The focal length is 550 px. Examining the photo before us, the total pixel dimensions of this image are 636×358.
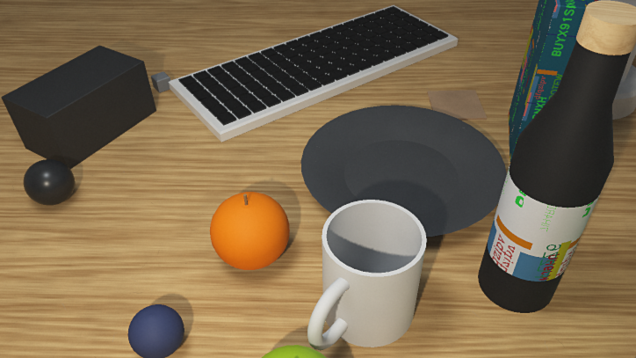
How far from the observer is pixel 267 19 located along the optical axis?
2.655 ft

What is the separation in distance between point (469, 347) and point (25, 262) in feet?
1.220

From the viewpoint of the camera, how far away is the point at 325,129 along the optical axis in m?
0.572

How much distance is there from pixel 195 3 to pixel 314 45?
0.253 m

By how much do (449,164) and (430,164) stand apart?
0.064 feet

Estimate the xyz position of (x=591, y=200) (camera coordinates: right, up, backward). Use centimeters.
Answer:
(17.5, -1.4, -34.6)

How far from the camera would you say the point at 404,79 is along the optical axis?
0.680m

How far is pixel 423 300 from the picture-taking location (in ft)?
1.413

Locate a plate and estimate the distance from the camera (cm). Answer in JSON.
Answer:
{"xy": [406, 165], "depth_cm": 55.0}

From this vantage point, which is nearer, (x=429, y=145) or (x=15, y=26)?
(x=429, y=145)

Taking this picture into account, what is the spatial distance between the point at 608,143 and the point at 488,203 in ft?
0.550

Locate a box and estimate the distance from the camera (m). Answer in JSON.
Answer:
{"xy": [549, 46], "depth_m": 0.470}

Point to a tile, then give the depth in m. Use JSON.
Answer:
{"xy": [458, 104], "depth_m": 0.633}

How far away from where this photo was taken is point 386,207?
397mm

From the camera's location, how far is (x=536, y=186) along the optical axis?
344mm

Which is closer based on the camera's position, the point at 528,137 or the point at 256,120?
the point at 528,137

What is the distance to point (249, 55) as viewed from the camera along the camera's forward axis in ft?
2.280

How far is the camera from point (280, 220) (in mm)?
434

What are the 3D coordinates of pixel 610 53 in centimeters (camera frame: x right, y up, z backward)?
(15.6, 6.7, -28.9)

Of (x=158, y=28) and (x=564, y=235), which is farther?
(x=158, y=28)
